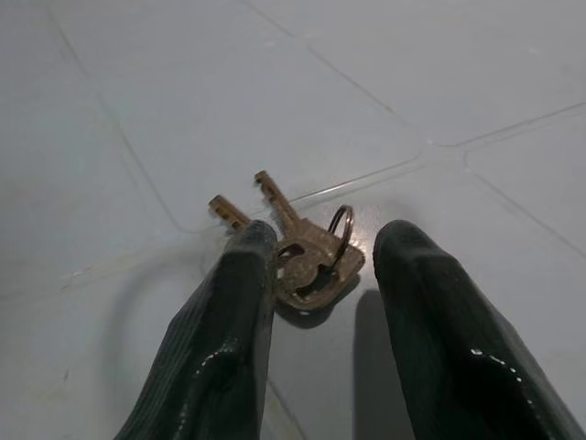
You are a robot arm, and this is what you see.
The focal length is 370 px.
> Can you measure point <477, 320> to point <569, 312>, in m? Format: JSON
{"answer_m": 0.067}
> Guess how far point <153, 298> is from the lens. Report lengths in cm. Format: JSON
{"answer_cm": 10.9}
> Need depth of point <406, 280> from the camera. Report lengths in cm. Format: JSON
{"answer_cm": 7.6}
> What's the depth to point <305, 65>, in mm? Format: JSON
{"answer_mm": 194}
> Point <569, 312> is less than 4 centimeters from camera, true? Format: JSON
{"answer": false}
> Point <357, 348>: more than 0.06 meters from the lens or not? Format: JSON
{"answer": true}
